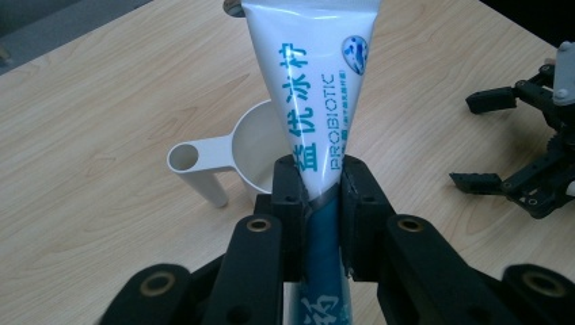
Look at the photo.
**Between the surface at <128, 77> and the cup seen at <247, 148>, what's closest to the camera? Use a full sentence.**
Of the two, the surface at <128, 77> and the cup seen at <247, 148>, the one nearest the camera is the cup seen at <247, 148>.

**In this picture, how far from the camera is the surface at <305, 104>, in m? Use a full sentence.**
Seen from the camera, the surface at <305, 104> lies at a depth of 0.083 m.

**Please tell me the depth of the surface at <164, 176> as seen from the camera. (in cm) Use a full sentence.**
Looking through the camera, the surface at <164, 176> is about 29.3 cm away.

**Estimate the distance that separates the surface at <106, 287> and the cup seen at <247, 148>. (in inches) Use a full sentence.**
The distance from the surface at <106, 287> to the cup seen at <247, 148> is 6.9 in.

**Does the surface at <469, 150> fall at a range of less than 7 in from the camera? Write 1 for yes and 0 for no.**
0

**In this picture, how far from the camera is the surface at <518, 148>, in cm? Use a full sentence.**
The range from the camera to the surface at <518, 148> is 29.9 cm.

